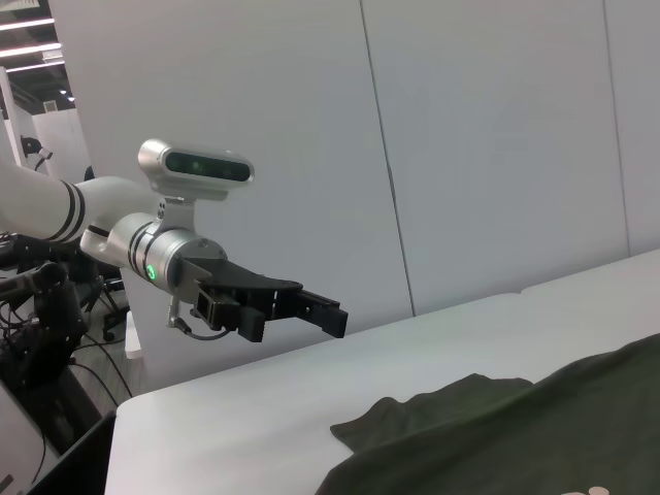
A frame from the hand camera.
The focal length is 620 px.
Query: Of the surface at (436, 367) and the surface at (360, 86), which lies nearer to the camera?
Result: the surface at (436, 367)
Query: Quick one: depth of the surface at (30, 36), in centimetres? Roughly is fine.
Result: 364cm
Query: Tell me how far into the scene the surface at (347, 343) sits, measured from the camera. (Unit: centimetres) Roughly is fine.
Result: 89cm
Query: What's the range from the camera to the surface at (440, 347), in centimetres? Roughly is fine.
Result: 81cm
